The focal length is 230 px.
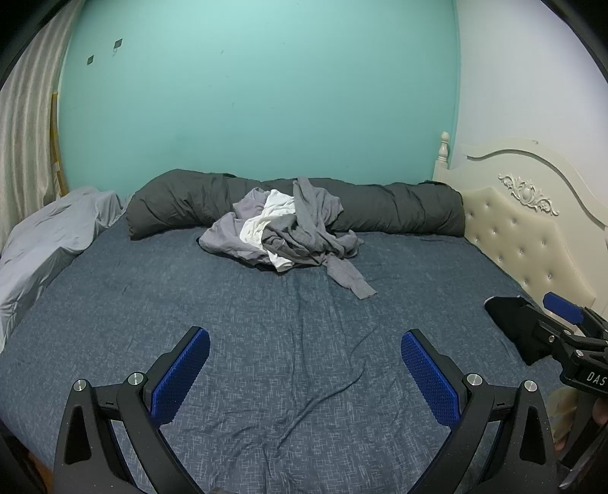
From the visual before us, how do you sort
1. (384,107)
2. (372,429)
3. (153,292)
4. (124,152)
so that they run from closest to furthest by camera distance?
(372,429) < (153,292) < (124,152) < (384,107)

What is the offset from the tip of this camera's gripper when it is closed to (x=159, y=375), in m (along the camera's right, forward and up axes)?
(-0.053, -0.064, -0.009)

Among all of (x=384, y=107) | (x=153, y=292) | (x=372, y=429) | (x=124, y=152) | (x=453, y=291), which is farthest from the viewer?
(x=384, y=107)

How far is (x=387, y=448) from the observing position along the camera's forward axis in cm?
30.3

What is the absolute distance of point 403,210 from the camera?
3.464 ft

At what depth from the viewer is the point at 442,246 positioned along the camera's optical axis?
1005 millimetres

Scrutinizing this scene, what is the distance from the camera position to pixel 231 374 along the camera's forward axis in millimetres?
438

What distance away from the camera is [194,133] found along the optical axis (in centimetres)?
95.8

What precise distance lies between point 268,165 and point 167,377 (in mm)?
1213

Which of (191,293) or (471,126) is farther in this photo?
(471,126)

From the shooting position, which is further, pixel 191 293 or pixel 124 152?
pixel 124 152

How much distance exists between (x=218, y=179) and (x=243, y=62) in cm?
62.5

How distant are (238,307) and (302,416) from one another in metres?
0.346

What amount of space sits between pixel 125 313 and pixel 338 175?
119.8 centimetres

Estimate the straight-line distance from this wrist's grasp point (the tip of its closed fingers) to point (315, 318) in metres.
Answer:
0.492

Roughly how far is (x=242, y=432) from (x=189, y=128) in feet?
4.020

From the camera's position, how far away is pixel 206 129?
96.8 cm

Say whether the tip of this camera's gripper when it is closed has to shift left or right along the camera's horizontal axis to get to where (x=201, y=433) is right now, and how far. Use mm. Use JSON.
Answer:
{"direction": "left", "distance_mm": 189}

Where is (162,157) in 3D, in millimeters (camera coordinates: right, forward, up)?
(-725, 969, 512)

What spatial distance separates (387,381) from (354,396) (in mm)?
87

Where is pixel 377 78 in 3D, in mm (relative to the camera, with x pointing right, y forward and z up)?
(404, 953, 975)

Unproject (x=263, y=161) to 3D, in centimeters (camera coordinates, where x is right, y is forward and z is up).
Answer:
(-21.0, 113.5, 49.7)

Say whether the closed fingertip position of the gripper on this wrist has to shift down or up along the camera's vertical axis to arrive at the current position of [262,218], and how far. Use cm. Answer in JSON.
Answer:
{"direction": "up", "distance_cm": 17.8}

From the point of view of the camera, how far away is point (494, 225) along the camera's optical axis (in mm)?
830

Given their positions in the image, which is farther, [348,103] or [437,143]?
[437,143]

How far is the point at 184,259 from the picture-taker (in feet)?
2.591

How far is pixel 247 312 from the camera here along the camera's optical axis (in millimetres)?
602
